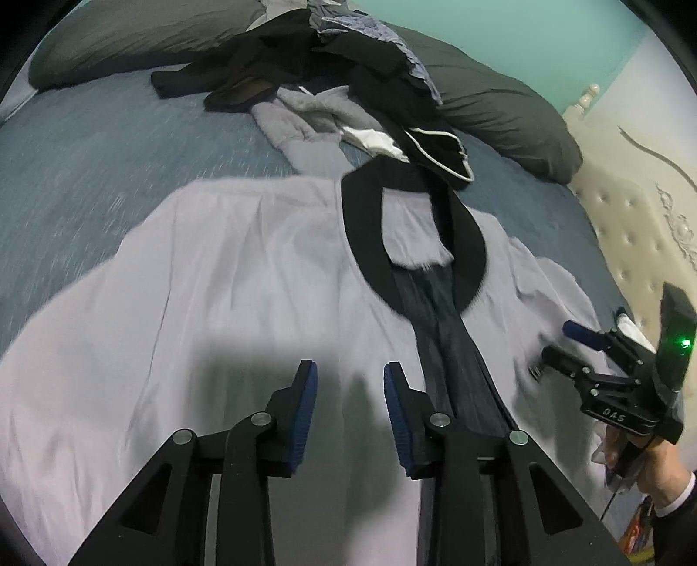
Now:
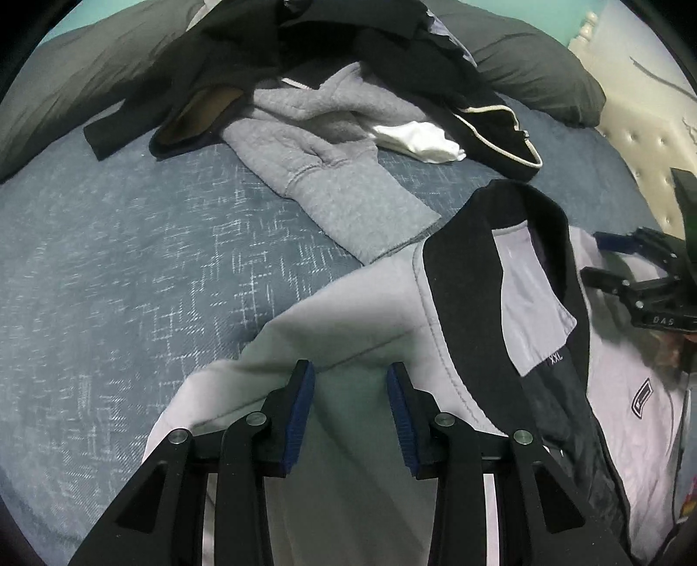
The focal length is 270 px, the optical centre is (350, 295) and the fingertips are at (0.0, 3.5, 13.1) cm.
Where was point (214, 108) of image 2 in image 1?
[252, 90]
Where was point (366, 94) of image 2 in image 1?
[343, 105]
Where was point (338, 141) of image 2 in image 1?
[319, 130]
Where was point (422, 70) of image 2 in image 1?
[390, 98]
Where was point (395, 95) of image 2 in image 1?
[364, 110]
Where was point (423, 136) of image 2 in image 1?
[374, 138]
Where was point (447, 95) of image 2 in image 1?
[404, 118]
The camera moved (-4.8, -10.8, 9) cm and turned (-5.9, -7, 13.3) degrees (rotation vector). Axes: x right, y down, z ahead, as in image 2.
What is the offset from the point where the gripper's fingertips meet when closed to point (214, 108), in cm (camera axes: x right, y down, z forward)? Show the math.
In image 1: (252, 90)
Lens distortion: too large to triangulate
Depth ≈ 16.5 cm
Right of the camera ≈ -11.6 cm
Down from the camera ≈ -15.8 cm
Offset = (right, down, depth) - fingertips = (-11.6, -15.8, 16.5) - (0.0, 3.5, 13.1) = (-11.6, -19.3, 3.4) cm
Between the fingers? no
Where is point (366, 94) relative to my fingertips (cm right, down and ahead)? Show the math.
In image 1: (343, 105)
Lens distortion: too large to triangulate
Depth ≈ 17.5 cm
Right of the camera ≈ 1.3 cm
Down from the camera ≈ -16.4 cm
Offset = (right, down, depth) - fingertips = (1.3, -16.4, 17.5) - (0.0, 3.5, 13.1) = (1.3, -19.9, 4.4) cm
Between the fingers? no
